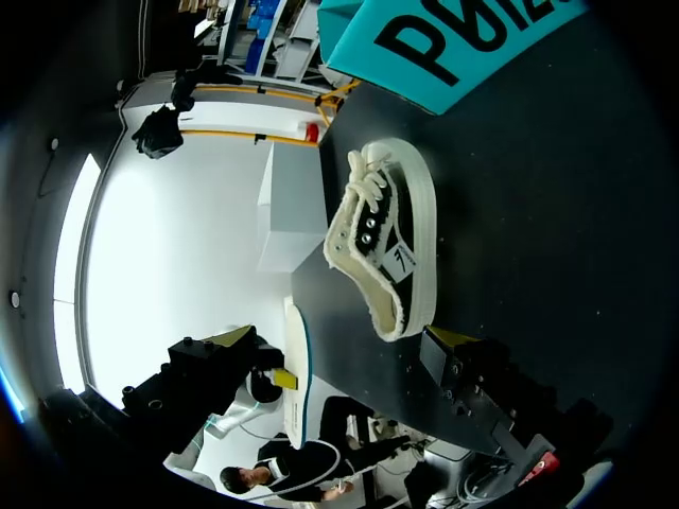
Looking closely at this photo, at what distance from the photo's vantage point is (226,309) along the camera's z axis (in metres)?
1.470

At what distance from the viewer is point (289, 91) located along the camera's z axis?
1.827 meters

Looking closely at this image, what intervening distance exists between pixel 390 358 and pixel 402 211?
8.60 inches

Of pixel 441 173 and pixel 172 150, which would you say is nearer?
pixel 441 173

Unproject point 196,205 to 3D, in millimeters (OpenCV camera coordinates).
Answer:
(-1186, -384, 1542)

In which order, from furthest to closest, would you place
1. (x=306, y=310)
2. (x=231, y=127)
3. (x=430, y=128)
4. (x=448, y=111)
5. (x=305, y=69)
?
(x=231, y=127)
(x=305, y=69)
(x=306, y=310)
(x=430, y=128)
(x=448, y=111)

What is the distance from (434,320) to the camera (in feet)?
0.791

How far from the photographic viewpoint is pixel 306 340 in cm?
26.9

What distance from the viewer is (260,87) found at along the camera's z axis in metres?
1.498

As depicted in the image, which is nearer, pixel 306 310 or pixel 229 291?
pixel 306 310

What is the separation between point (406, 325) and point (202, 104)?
2440 mm

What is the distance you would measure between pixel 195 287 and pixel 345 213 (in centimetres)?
159.8

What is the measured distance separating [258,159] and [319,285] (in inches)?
68.56

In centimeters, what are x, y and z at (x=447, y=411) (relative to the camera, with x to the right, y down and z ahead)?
(12.9, 19.4, 19.7)

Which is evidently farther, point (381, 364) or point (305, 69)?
point (305, 69)

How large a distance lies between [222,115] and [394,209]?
2333mm

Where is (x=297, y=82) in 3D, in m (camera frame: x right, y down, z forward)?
(-0.437, -1.707, 1.751)

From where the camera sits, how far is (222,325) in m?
1.424

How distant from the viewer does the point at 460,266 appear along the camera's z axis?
212 millimetres

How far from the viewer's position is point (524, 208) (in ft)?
0.474

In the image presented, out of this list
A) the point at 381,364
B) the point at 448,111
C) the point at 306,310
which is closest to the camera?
the point at 448,111

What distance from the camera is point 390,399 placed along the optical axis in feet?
0.973

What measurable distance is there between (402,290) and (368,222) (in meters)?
0.086
